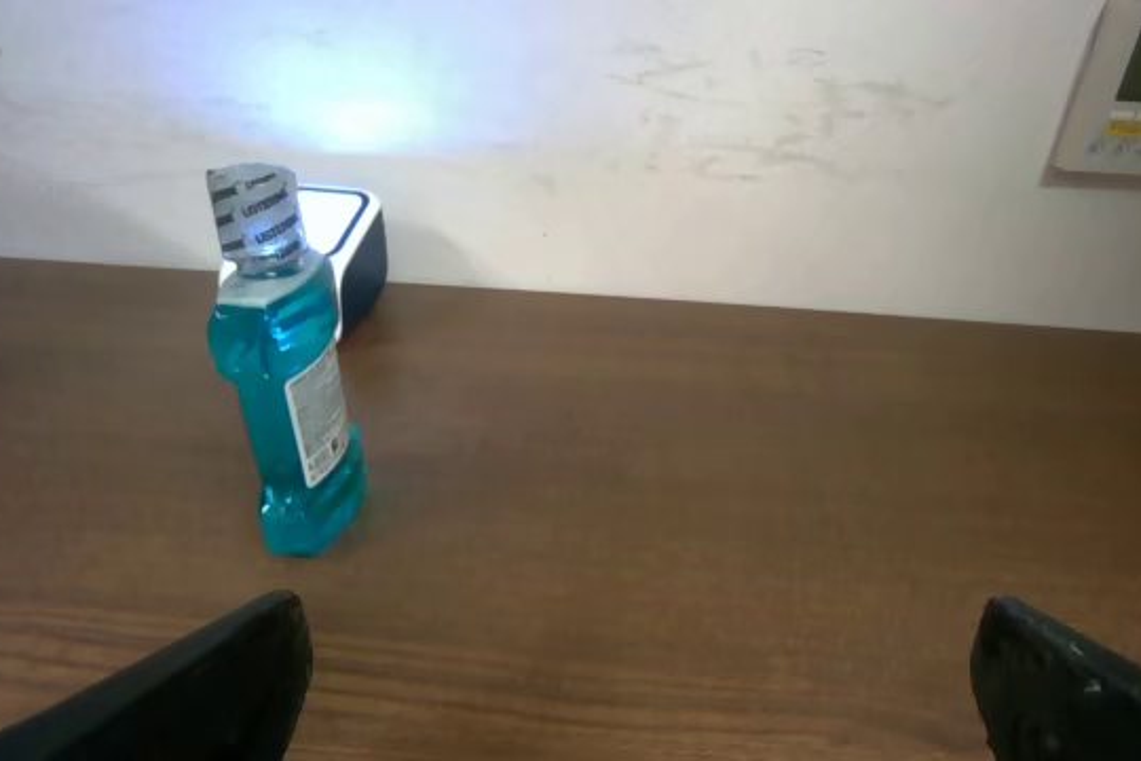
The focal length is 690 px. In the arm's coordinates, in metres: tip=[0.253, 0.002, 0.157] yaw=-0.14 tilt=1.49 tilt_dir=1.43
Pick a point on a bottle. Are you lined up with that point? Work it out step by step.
Bottle: at (275, 313)
Going straight down, the gripper lands: below the picture
Gap right in the picture: about -0.144 m
Gap up in the picture: about 0.183 m
Picture right, in the arm's axes = (cos(yaw), sin(yaw)) = (cos(-0.14), sin(-0.14)) = (0.990, -0.140)
Picture up, in the arm's axes = (-sin(yaw), cos(yaw)) = (0.140, 0.990)
Move = gap right * picture right + gap up * picture up = -0.144 * (0.990, -0.140) + 0.183 * (0.140, 0.990) = (-0.117, 0.201) m
Goal = tip + move = (0.253, 0.002) + (-0.117, 0.201) = (0.136, 0.203) m
Distance to move = sqrt((-0.117)^2 + 0.201^2) = 0.233 m
Lined up (within 0.02 m)? 0.233 >= 0.02, so no
